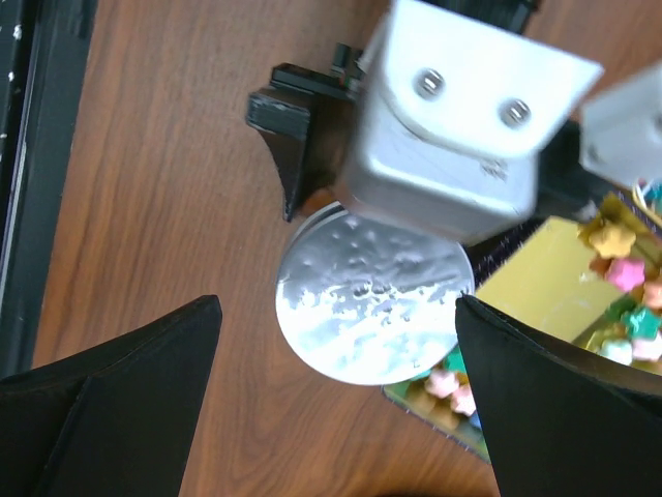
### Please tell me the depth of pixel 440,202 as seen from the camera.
about 8.9cm

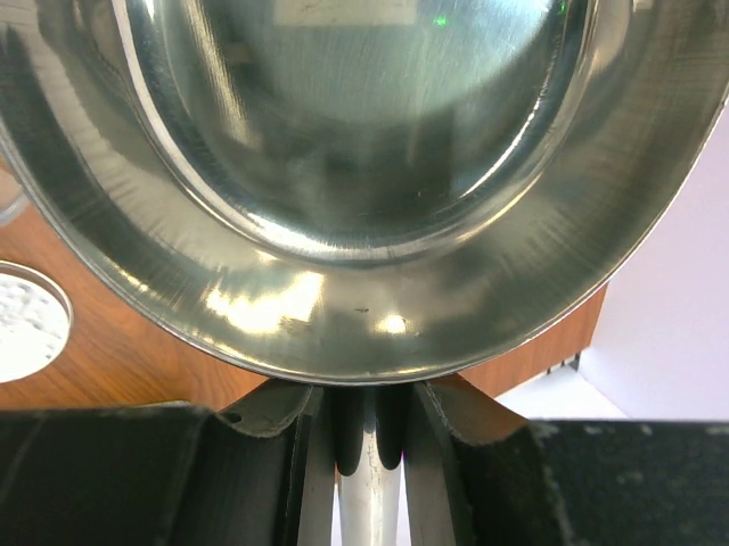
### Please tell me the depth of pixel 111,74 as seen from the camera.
about 8.8cm

